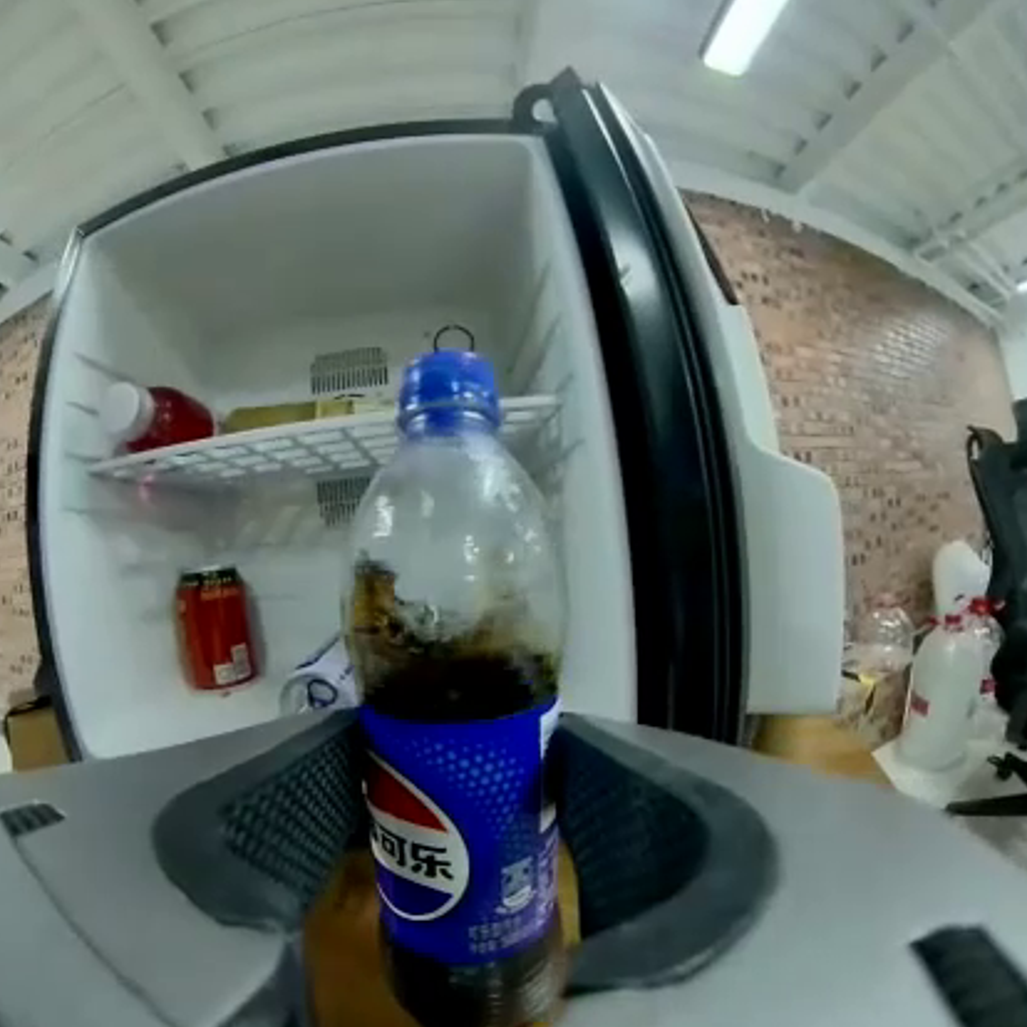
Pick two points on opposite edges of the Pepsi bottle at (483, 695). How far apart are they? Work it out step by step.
Real span ≈ 4.7 cm
Edge pixels: (360, 695), (559, 695)
Span in pixels = 559 - 360 = 199 px
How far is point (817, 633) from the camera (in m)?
0.155
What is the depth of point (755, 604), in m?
0.168
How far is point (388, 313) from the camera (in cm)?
40.4
